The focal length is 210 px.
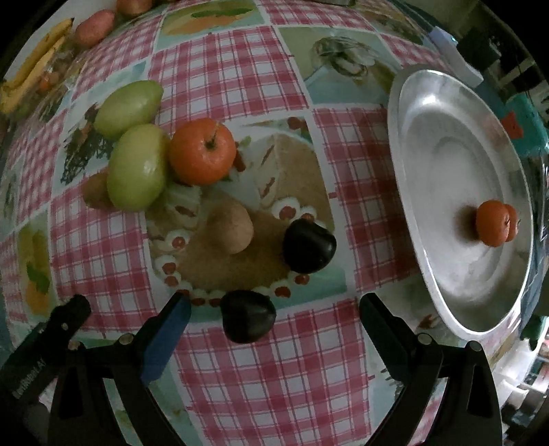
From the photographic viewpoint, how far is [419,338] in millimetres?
62

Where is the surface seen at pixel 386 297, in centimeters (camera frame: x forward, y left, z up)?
(11.7, -7.2, -4.0)

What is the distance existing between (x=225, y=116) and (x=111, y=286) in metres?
0.142

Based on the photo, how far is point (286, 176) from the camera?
120mm

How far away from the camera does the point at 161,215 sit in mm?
117

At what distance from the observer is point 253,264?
0.117 meters

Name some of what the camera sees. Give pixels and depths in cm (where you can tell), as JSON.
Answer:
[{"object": "orange fruit", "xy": [494, 223]}, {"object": "silver plate", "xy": [443, 178], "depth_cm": 12.4}]

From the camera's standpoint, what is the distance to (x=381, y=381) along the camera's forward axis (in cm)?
10.9

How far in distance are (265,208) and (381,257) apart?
0.077 metres

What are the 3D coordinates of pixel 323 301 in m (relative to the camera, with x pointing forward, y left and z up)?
(0.116, -0.029, -0.038)

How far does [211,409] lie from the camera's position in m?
0.106

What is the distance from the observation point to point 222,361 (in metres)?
0.111

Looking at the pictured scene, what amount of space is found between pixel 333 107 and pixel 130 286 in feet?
0.605

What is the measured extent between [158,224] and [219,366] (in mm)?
97

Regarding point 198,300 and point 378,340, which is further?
point 198,300

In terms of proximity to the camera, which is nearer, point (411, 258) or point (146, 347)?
point (146, 347)

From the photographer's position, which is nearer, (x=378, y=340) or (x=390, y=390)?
(x=378, y=340)

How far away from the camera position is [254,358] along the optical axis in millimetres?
112
